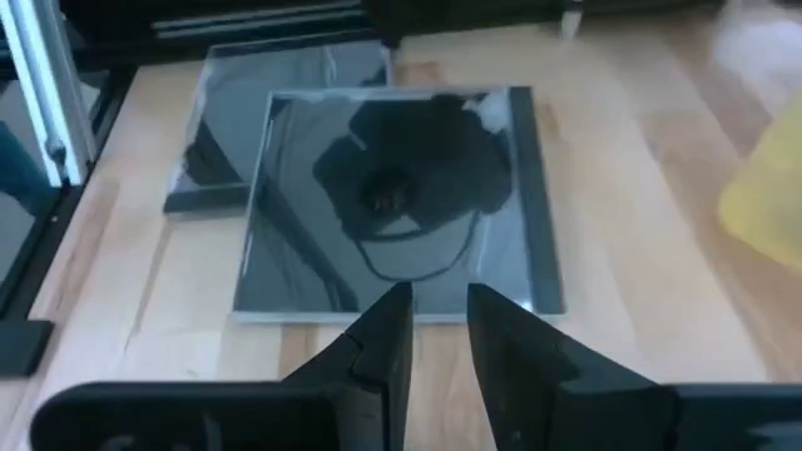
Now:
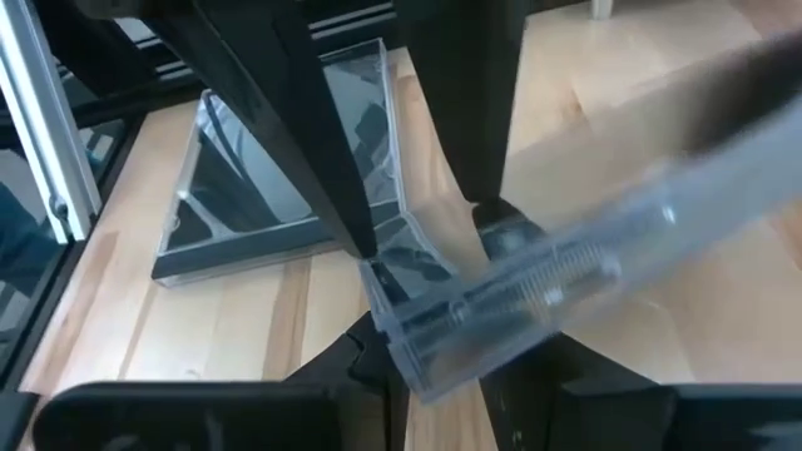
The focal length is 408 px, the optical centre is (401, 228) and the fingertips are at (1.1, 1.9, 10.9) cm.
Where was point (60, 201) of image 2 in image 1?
[57, 143]
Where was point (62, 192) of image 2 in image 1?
[60, 134]
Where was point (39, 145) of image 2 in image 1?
[39, 84]
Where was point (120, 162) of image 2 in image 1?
[113, 112]
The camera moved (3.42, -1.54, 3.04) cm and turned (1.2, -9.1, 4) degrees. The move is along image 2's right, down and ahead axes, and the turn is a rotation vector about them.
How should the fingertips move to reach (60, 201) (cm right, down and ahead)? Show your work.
Same point in image 1: (57, 143)
Lens distortion: small
With the camera's turn undone = (57, 143) rotated by (-1.2, 9.1, -4) degrees = (152, 180)
Shift in x = 152 − 60 = 92 px
Pixels from centre = 152 − 401 = -249 px
Depth = (focal length × move right − pixels from centre × move ahead) ÷ shift = (408 × 3.42 − (-249) × 3.04) ÷ 92 = (1395.36 − (-756.96)) ÷ 92 = 2152.32 ÷ 92 = 23.4 cm
Right of the camera ≈ -19.8 cm
Down from the camera ≈ -1.6 cm
From the fingertips = (right, down, depth) − fingertips = (-19.8, -1.6, 23.4) − (1.1, 1.9, 10.9) = (-20.9, -3.5, 12.5) cm
Is that point where the fingertips would close? no
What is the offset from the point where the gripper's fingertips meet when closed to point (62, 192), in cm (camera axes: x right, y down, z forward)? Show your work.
Same point in image 1: (60, 134)
Lens distortion: small
With the camera's turn undone = (60, 134) rotated by (-1.2, 9.1, -4) degrees = (154, 172)
Shift in x = 154 − 62 = 92 px
Pixels from centre = 154 − 401 = -247 px
Depth = (focal length × move right − pixels from centre × move ahead) ÷ shift = (408 × 3.42 − (-247) × 3.04) ÷ 92 = (1395.36 − (-750.88)) ÷ 92 = 2146.24 ÷ 92 = 23.3 cm
Right of the camera ≈ -19.7 cm
Down from the camera ≈ -2.1 cm
From the fingertips = (right, down, depth) − fingertips = (-19.7, -2.1, 23.3) − (1.1, 1.9, 10.9) = (-20.8, -4.0, 12.4) cm
Is that point where the fingertips would close? no
